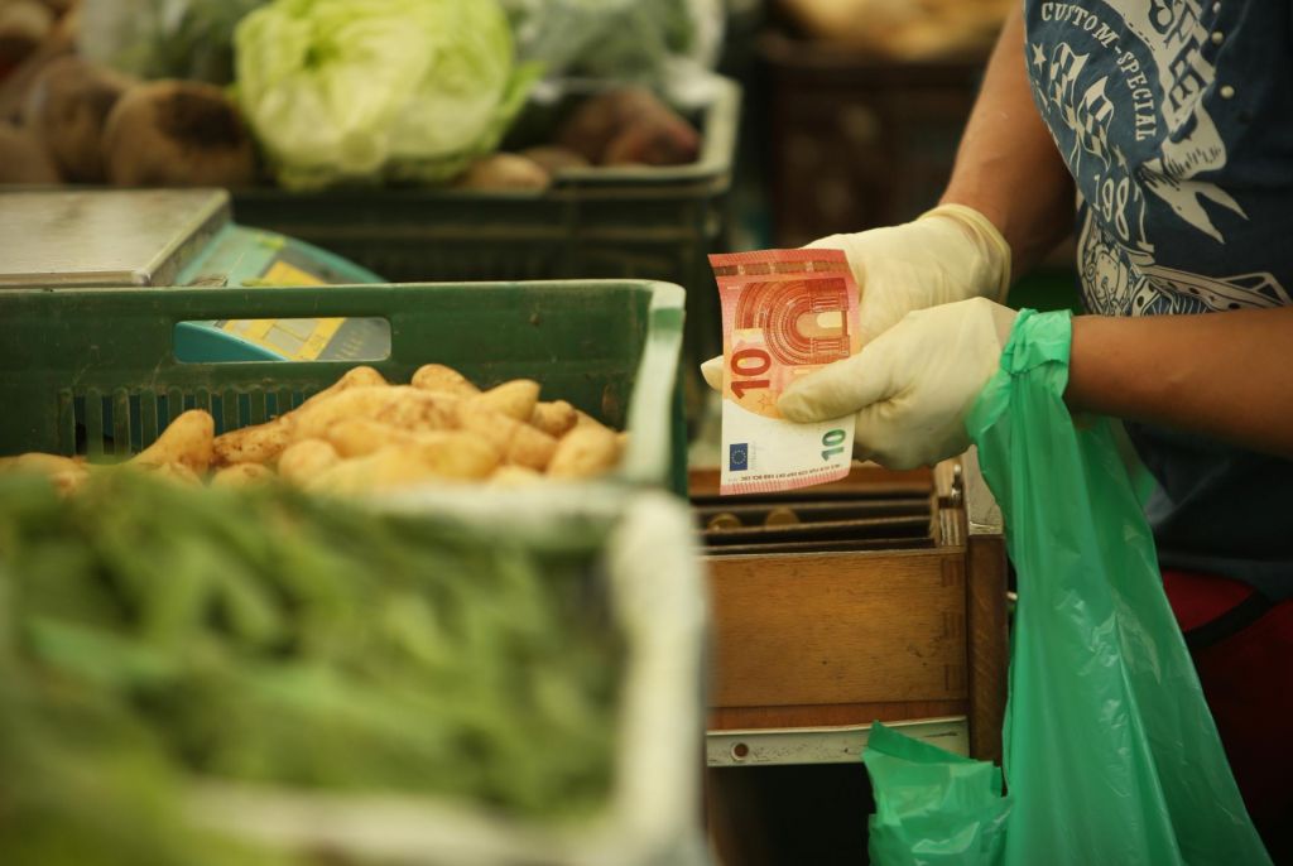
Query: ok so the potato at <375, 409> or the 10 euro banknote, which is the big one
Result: The 10 euro banknote.
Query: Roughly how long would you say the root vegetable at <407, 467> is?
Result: Roughly 8.4 cm.
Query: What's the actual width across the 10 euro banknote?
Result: Roughly 6.9 cm.
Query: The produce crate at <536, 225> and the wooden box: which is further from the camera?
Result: The produce crate.
